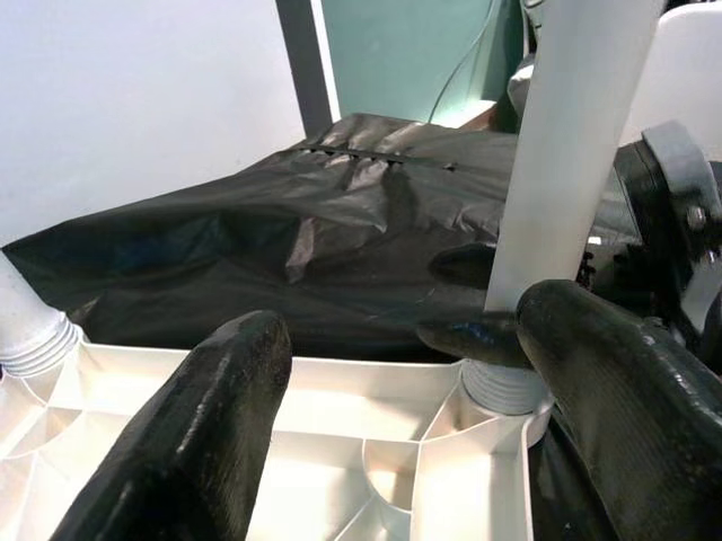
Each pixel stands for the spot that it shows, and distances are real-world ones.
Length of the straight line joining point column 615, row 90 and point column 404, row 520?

17.7 cm

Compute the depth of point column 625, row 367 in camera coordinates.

6.8 cm

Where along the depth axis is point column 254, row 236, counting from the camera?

38.8 cm

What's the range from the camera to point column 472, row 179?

43.2 cm

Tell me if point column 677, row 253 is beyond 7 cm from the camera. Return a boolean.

true

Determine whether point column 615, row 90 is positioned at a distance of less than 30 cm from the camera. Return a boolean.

true

